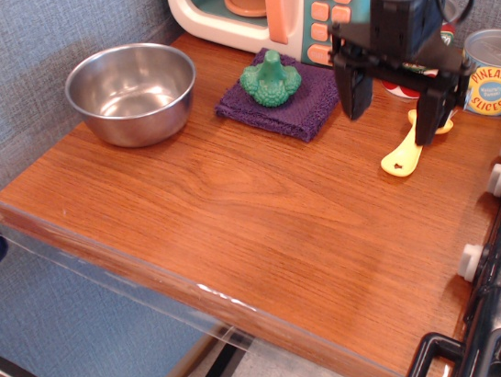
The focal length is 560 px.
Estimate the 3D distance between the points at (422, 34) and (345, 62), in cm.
5.5
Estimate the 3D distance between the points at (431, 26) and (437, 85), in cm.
3.8
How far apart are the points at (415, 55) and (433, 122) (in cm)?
4.4
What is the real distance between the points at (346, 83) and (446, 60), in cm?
7.2
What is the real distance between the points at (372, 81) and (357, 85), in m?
0.021
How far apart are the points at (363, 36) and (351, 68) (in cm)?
2.2
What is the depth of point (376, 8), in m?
0.328
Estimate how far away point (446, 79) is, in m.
0.341
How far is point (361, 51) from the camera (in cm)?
38.0
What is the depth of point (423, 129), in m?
0.365
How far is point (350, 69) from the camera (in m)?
0.370
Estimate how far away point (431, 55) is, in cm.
34.0
